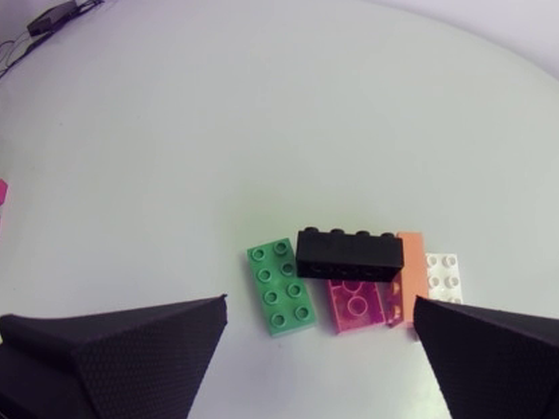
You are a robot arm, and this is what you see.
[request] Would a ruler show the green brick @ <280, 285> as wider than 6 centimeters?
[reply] no
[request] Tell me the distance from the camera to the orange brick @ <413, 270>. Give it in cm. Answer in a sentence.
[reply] Looking through the camera, the orange brick @ <413, 270> is about 20 centimeters away.
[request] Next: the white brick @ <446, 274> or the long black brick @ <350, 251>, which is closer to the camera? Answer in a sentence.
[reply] In this photo, of the white brick @ <446, 274> and the long black brick @ <350, 251>, the one closer to the camera is the long black brick.
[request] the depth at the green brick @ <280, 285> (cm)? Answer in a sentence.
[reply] In this image, the depth of the green brick @ <280, 285> is roughly 20 centimeters.
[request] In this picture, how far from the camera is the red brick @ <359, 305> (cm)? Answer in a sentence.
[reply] The red brick @ <359, 305> has a depth from the camera of 20 centimeters.
